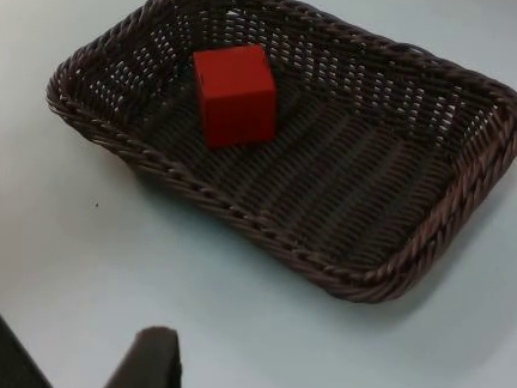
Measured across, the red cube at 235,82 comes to 50 millimetres.
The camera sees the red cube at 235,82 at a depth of 494 millimetres.
